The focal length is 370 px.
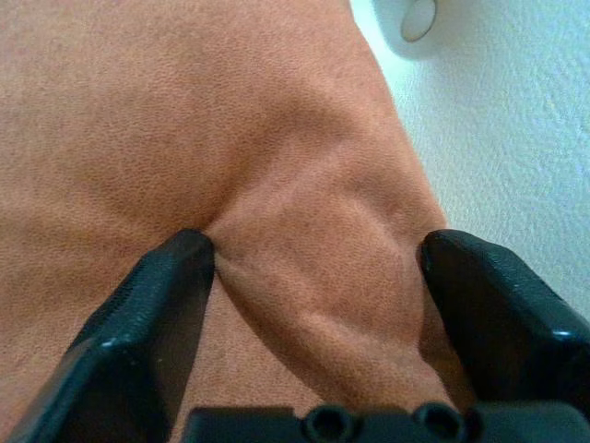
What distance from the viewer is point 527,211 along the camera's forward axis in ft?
0.40

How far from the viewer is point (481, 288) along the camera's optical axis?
0.07 metres

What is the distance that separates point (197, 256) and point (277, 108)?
0.137ft

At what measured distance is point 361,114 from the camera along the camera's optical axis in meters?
0.10

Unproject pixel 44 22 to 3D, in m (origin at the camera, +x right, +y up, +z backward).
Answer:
(-0.064, 0.049, -0.095)

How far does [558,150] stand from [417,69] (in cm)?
7.1

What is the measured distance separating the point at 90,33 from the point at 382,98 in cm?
8.1

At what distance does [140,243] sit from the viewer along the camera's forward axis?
0.10 m

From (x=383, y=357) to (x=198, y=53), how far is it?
0.09 meters

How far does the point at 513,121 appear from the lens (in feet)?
0.41

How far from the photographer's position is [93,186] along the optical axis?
0.295 ft

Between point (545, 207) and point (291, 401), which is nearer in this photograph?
point (291, 401)

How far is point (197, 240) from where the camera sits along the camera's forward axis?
0.297 feet

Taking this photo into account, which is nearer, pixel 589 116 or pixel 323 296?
pixel 323 296

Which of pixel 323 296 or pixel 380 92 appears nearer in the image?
pixel 323 296

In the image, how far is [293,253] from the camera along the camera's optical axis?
0.09m

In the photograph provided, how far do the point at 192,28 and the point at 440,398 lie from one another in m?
0.10

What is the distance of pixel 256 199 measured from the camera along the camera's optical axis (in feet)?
0.32

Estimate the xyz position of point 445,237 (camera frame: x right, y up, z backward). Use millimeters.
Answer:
(37, -5, -92)

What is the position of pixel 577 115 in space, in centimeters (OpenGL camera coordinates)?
(8.6, 3.1, -11.3)

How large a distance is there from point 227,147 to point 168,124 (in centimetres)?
1.5
